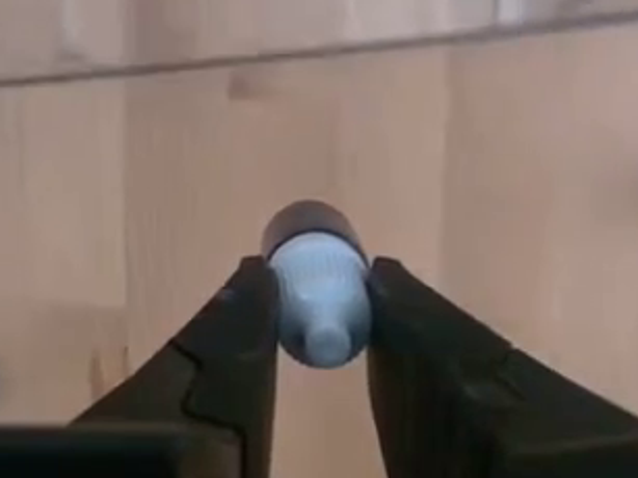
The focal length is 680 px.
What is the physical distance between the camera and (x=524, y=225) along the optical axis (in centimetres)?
29.4

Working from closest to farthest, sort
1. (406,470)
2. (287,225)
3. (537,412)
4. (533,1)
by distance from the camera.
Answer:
(537,412), (406,470), (287,225), (533,1)

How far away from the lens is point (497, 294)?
0.977 ft

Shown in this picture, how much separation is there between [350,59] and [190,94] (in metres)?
0.069

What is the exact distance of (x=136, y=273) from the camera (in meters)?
0.293

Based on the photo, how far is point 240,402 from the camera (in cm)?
6.6

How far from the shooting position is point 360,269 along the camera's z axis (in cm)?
10.7

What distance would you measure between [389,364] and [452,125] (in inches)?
8.22

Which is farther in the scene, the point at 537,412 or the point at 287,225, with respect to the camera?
the point at 287,225

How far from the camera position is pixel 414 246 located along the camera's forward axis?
294 millimetres

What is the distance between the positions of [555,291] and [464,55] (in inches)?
4.23

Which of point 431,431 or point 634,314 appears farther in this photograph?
point 634,314

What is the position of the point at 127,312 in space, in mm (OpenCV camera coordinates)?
(-85, 33, 295)

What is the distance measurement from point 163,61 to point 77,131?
0.048m

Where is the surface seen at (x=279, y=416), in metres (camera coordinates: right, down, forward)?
(-0.018, 0.078, 0.303)

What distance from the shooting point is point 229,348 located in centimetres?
7.6

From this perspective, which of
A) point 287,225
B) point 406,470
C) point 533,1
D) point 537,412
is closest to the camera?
point 537,412

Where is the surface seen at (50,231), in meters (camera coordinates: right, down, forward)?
(-0.119, -0.003, 0.289)

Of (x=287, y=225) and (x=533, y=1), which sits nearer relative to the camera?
(x=287, y=225)

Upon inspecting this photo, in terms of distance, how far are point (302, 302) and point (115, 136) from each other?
213 mm

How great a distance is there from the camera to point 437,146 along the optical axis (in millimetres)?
289

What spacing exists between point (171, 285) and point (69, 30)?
0.119 m

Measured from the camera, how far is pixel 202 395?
65mm
